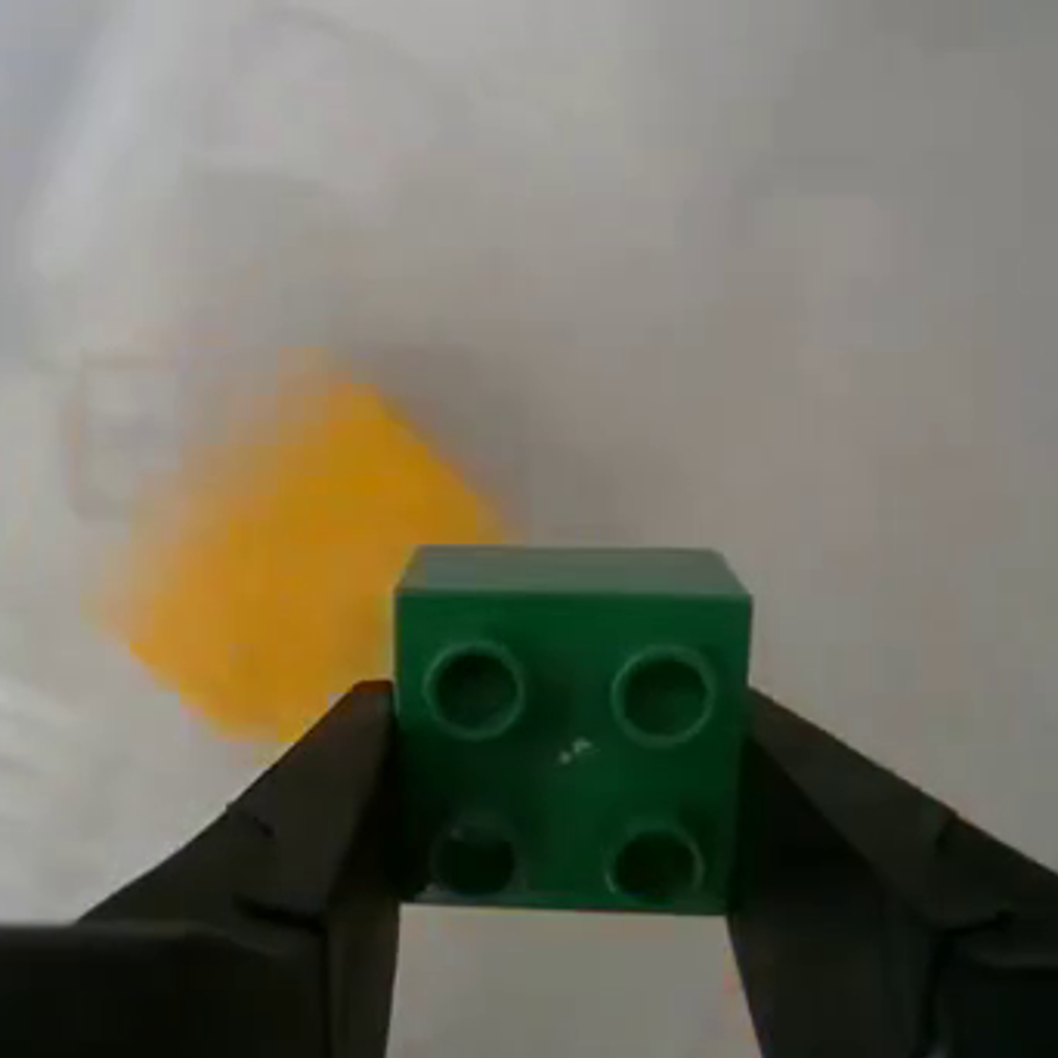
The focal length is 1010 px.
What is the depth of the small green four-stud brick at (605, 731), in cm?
9.0
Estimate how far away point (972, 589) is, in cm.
23.7
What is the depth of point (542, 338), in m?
0.206
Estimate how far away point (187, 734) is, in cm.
21.9
